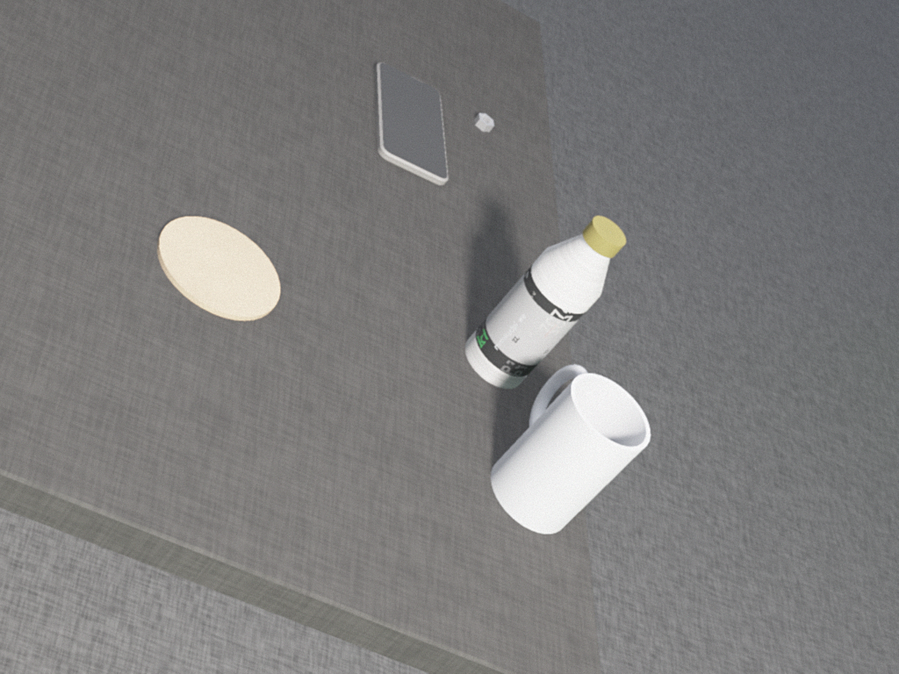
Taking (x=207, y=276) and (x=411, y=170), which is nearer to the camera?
(x=207, y=276)

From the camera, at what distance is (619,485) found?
2.402 meters

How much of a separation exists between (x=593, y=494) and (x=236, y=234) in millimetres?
321

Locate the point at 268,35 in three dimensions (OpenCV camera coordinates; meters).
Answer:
(-0.160, -0.265, 1.360)

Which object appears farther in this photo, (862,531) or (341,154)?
(862,531)

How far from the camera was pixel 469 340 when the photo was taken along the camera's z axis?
3.971ft

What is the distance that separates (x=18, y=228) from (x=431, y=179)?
1.413 feet

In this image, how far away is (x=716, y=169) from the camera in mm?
3418

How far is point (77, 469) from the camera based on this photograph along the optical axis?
90.6cm

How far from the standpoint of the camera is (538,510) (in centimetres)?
109.4

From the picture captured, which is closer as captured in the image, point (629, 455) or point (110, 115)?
point (629, 455)

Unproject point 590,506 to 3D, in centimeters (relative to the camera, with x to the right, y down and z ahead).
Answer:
(21.2, 25.5, 232.3)

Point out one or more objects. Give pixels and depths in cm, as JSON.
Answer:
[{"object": "coaster", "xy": [218, 268], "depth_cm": 109.7}, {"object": "nut", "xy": [484, 122], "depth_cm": 146.0}]

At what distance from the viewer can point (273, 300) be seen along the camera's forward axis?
110.9cm

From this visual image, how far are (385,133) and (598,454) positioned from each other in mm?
417

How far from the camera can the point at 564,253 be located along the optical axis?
1.142 meters

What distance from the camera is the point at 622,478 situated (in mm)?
2420

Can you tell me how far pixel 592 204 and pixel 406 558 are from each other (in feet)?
6.650
